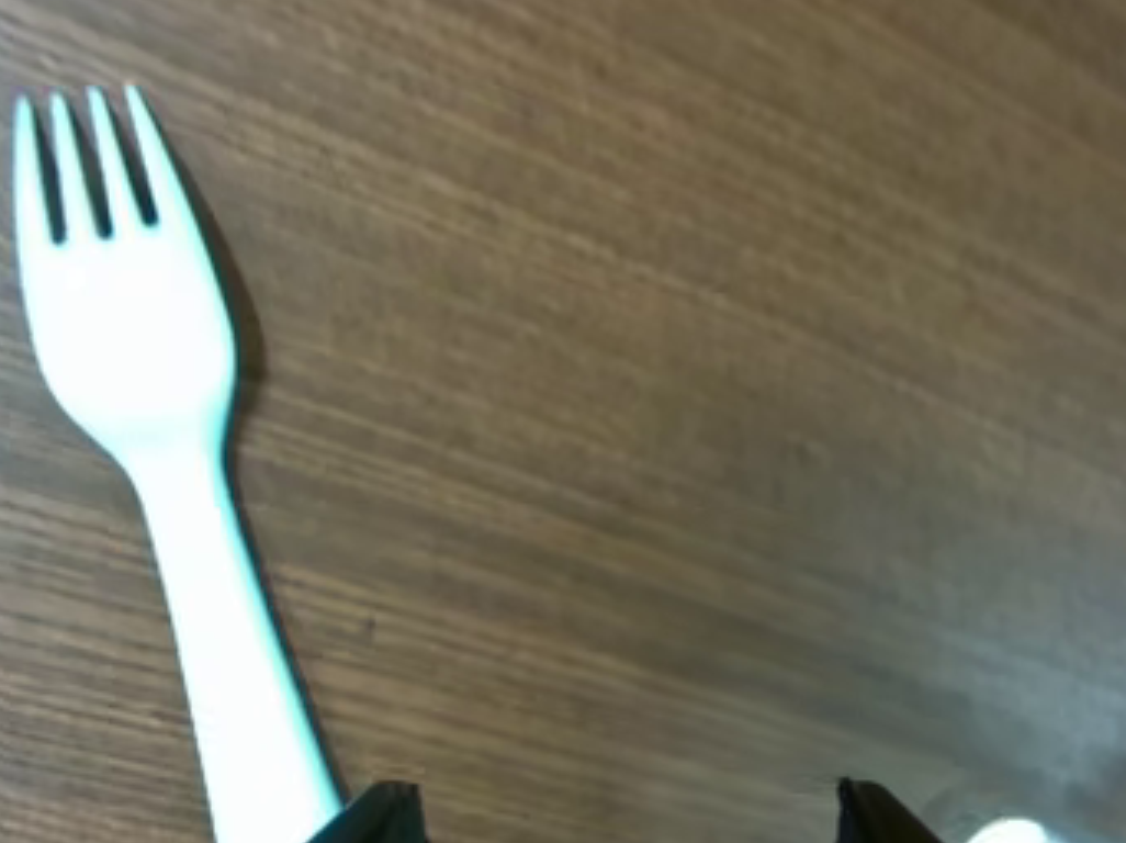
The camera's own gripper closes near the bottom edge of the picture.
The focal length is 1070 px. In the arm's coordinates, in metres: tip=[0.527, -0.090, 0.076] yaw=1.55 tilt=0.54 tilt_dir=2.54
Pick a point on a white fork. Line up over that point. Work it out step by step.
White fork: at (120, 288)
Where the gripper would land: (466, 651)
Offset right in the image: about -0.052 m
Offset up in the image: about 0.058 m
Image right, in the arm's axes = (cos(yaw), sin(yaw)) = (cos(1.55), sin(1.55)) = (0.021, 1.000)
Image up, in the arm's axes = (-sin(yaw), cos(yaw)) = (-1.000, 0.021)
Move = offset right * image right + offset up * image up = -0.052 * (0.021, 1.000) + 0.058 * (-1.000, 0.021) = (-0.059, -0.051) m
Goal = tip + move = (0.527, -0.090) + (-0.059, -0.051) = (0.468, -0.141) m
Length of the move = sqrt((-0.059)^2 + (-0.051)^2) = 0.078 m
Lined up before the move (within 0.02 m)? 0.078 >= 0.02, so no
